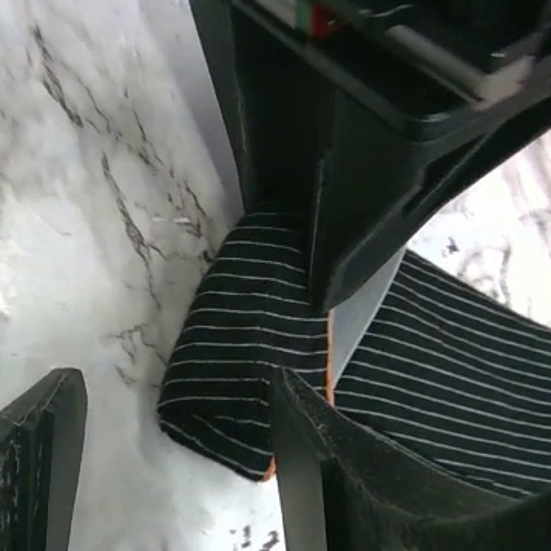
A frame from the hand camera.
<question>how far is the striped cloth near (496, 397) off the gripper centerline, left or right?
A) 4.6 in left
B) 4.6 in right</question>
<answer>B</answer>
